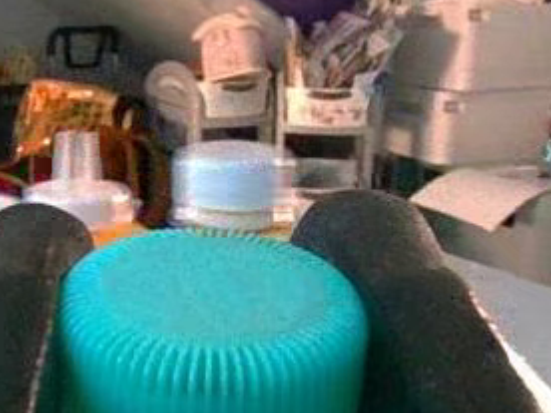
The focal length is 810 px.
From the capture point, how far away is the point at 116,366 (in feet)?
0.230

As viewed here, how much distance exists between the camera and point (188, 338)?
2.81 inches

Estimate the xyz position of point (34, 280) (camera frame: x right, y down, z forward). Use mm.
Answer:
(-24, 7, 78)

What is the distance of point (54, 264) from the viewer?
0.275 feet

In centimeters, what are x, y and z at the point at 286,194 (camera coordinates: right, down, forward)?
(0.2, -0.4, 24.2)

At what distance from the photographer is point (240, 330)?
7.3 centimetres

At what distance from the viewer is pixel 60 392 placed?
7.5 cm

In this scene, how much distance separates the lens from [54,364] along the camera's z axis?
2.82 inches

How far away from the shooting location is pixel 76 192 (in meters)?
0.307

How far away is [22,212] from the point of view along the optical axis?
9.2 centimetres

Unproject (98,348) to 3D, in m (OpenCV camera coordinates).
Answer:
(-0.016, 0.013, 0.071)

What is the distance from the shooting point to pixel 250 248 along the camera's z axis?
9.0cm

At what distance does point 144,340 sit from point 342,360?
0.69 inches
